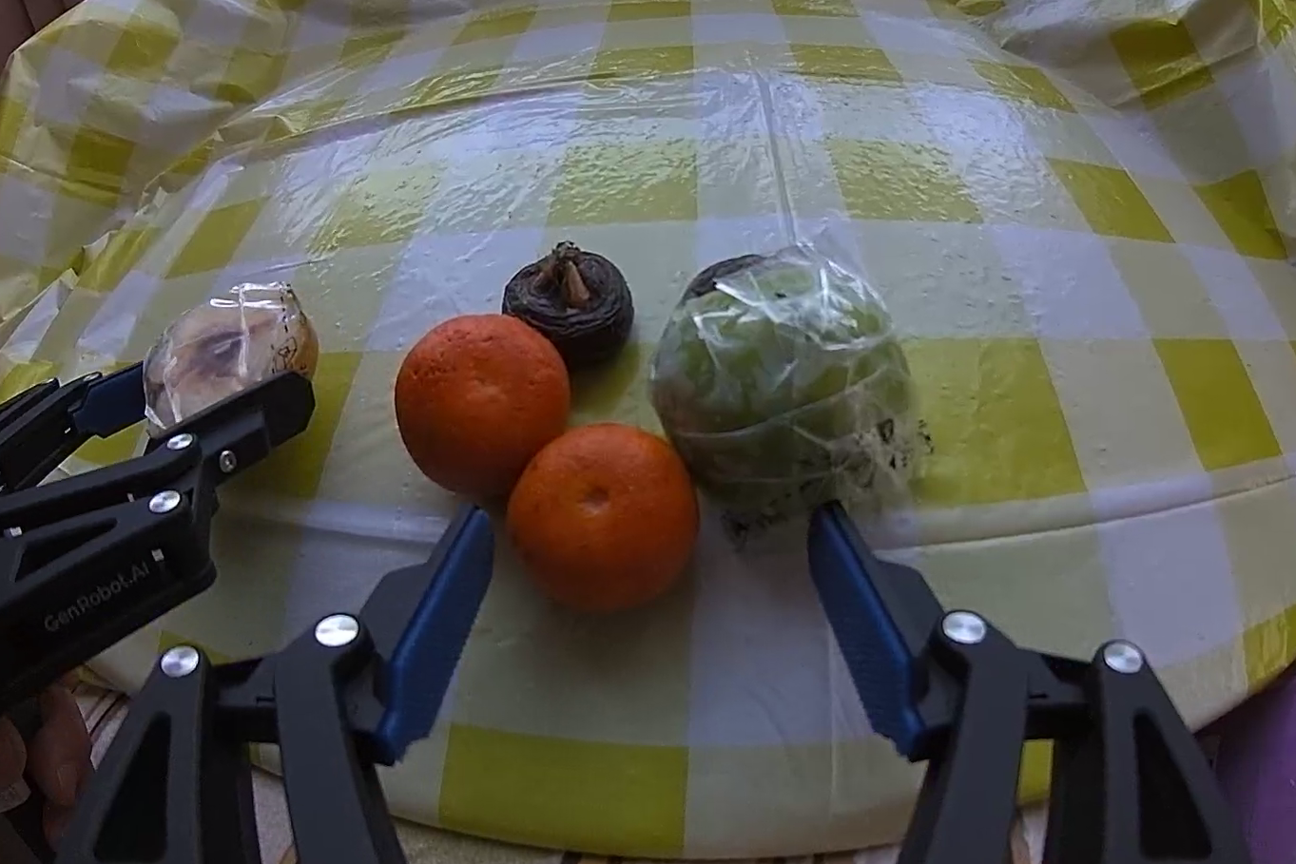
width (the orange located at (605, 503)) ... 3.8 cm.
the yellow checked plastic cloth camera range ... 25.7 cm.
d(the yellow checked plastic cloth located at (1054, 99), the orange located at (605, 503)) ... 33.9 cm.
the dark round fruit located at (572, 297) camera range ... 15.8 cm.
